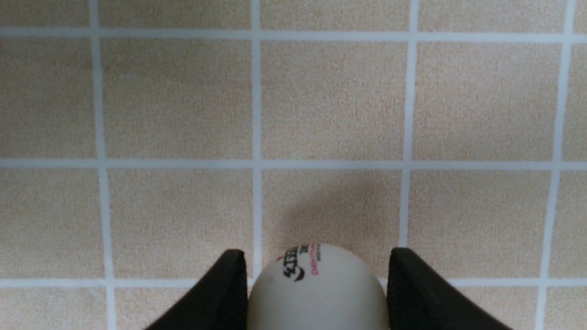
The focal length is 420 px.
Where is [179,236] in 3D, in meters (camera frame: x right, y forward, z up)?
(-0.040, 0.135, -0.021)

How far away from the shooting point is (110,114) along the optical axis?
0.13m

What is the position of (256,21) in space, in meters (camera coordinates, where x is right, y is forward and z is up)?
(-0.014, 0.127, 0.046)

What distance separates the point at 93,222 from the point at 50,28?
6.0 cm

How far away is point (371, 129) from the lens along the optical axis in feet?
0.44

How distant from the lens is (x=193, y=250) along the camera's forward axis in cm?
13.6

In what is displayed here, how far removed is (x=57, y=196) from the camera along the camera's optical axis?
5.20 inches

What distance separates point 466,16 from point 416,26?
0.052ft

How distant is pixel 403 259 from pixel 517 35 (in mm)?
81

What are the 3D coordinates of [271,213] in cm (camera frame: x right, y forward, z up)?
(-1.0, 13.6, -1.3)

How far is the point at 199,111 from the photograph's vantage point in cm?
13.0

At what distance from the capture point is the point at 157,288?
13.8 cm

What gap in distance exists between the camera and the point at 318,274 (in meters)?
0.10

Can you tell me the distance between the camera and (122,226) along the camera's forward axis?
13.4cm

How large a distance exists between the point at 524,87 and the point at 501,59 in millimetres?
12

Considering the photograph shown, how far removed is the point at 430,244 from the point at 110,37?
0.12 m

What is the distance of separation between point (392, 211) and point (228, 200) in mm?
54

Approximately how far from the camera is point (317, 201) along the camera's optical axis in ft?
0.45
